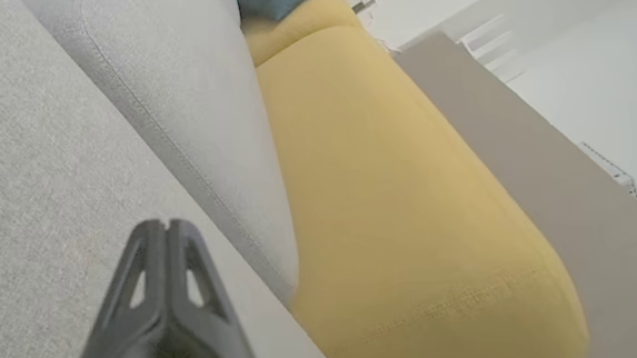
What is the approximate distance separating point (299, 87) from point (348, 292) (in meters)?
0.736

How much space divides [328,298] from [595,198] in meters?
0.647

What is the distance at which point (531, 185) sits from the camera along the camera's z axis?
1.352 m

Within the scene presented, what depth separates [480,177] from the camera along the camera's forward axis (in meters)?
1.026

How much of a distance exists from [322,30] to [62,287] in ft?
5.164

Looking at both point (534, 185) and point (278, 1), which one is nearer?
point (534, 185)

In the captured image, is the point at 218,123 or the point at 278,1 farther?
the point at 278,1

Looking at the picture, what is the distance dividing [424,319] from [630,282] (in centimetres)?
45.3

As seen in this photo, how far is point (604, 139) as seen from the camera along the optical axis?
5.679ft

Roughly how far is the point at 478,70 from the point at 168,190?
148.0cm

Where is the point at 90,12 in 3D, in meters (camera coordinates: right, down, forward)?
(-0.261, -0.197, 0.597)

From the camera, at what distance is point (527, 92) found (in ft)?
6.631

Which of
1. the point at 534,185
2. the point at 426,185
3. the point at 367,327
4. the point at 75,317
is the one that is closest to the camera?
the point at 75,317

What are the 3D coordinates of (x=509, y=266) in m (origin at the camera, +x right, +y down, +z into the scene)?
(0.253, 0.121, 0.842)

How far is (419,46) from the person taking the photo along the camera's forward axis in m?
2.043

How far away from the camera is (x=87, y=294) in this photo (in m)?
0.255

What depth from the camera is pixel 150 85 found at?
63.3cm

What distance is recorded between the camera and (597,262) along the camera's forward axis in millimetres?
1139

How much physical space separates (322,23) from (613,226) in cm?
98.3

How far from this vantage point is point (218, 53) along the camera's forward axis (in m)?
0.996

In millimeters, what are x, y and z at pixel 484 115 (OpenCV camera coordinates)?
(417, -167, 1601)

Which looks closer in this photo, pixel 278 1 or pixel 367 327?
pixel 367 327

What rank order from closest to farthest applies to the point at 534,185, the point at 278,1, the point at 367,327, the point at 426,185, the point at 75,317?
the point at 75,317 → the point at 367,327 → the point at 426,185 → the point at 534,185 → the point at 278,1
